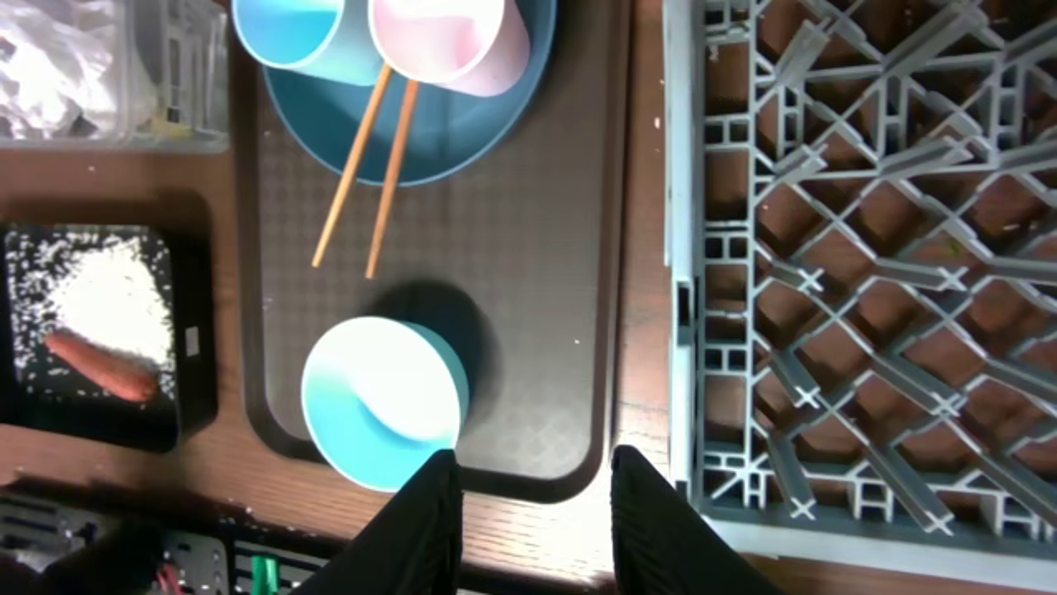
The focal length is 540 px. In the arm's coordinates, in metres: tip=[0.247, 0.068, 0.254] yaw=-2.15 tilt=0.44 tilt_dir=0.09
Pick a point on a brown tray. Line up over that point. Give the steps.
Brown tray: pixel (501, 257)
Going straight down, the gripper lands at: (642, 315)
Gap right in the image ≈ -0.096 m
Gap up in the image ≈ 0.037 m
Image right, in the arm's axes = (cos(yaw), sin(yaw)) = (cos(-2.15), sin(-2.15)) = (-0.547, -0.837)
Image up, in the arm's axes = (-sin(yaw), cos(yaw)) = (0.837, -0.547)
Move = gap right · image right + gap up · image up = -0.096 · (-0.547, -0.837) + 0.037 · (0.837, -0.547) = (0.083, 0.060) m
Target = tip + move = (0.247, 0.068) + (0.083, 0.060) = (0.330, 0.128) m
Length of the move = √(0.083² + 0.060²) = 0.102 m
Lined up before moving (within 0.02 m)? 0.102 ≥ 0.02, so no
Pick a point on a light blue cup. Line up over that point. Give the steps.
Light blue cup: pixel (306, 35)
Going straight down, the gripper lands at: (642, 315)
Gap right in the image ≈ -0.201 m
Gap up in the image ≈ 0.174 m
Image right, in the arm's axes = (cos(yaw), sin(yaw)) = (cos(-2.15), sin(-2.15)) = (-0.547, -0.837)
Image up, in the arm's axes = (-sin(yaw), cos(yaw)) = (0.837, -0.547)
Move = gap right · image right + gap up · image up = -0.201 · (-0.547, -0.837) + 0.174 · (0.837, -0.547) = (0.256, 0.073) m
Target = tip + move = (0.247, 0.068) + (0.256, 0.073) = (0.503, 0.141) m
Length of the move = √(0.256² + 0.073²) = 0.266 m
Lined up before moving (within 0.02 m)? 0.266 ≥ 0.02, so no
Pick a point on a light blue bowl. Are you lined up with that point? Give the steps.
Light blue bowl: pixel (464, 123)
Going straight down, the gripper lands at: (642, 315)
Gap right in the image ≈ -0.120 m
Gap up in the image ≈ 0.128 m
Image right, in the arm's axes = (cos(yaw), sin(yaw)) = (cos(-2.15), sin(-2.15)) = (-0.547, -0.837)
Image up, in the arm's axes = (-sin(yaw), cos(yaw)) = (0.837, -0.547)
Move = gap right · image right + gap up · image up = -0.120 · (-0.547, -0.837) + 0.128 · (0.837, -0.547) = (0.173, 0.030) m
Target = tip + move = (0.247, 0.068) + (0.173, 0.030) = (0.420, 0.098) m
Length of the move = √(0.173² + 0.030²) = 0.176 m
Lined up (within 0.02 m)? 0.176 ≥ 0.02, so no
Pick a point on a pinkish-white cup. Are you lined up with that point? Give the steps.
Pinkish-white cup: pixel (450, 42)
Going straight down, the gripper lands at: (642, 315)
Gap right in the image ≈ -0.117 m
Gap up in the image ≈ 0.171 m
Image right, in the arm's axes = (cos(yaw), sin(yaw)) = (cos(-2.15), sin(-2.15)) = (-0.547, -0.837)
Image up, in the arm's axes = (-sin(yaw), cos(yaw)) = (0.837, -0.547)
Move = gap right · image right + gap up · image up = -0.117 · (-0.547, -0.837) + 0.171 · (0.837, -0.547) = (0.207, 0.004) m
Target = tip + move = (0.247, 0.068) + (0.207, 0.004) = (0.454, 0.072) m
Length of the move = √(0.207² + 0.004²) = 0.207 m
Lined up (within 0.02 m)? 0.207 ≥ 0.02, so no
